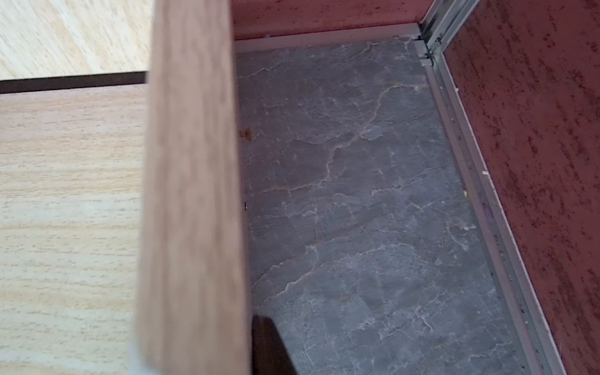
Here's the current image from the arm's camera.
Query: Work out how far the point at (420,309) is from the camera's viewpoint.
[a] 0.408 m [b] 0.588 m
Result: [a]
Query: does the point at (477,283) sit closer to the lens than the point at (12,257) does
[a] No [b] Yes
Result: [a]
Query: How far does the camera sit from the point at (108,300)?
[a] 0.064 m [b] 0.126 m
Result: [b]
Query: Based on this photo, what's the distance between the point at (477,283) and the point at (316,169)?
[a] 0.190 m [b] 0.345 m
Result: [a]
Query: Estimate the distance between the camera and the point at (316,169).
[a] 0.206 m [b] 0.907 m [c] 1.901 m [d] 0.433 m
Result: [d]
Query: The point at (12,257) is how far from the point at (420,309)?
[a] 0.132 m [b] 0.221 m [c] 0.371 m [d] 0.622 m
Result: [c]
Query: Camera-to-point at (516,134) range?
[a] 0.466 m [b] 0.301 m
Result: [a]
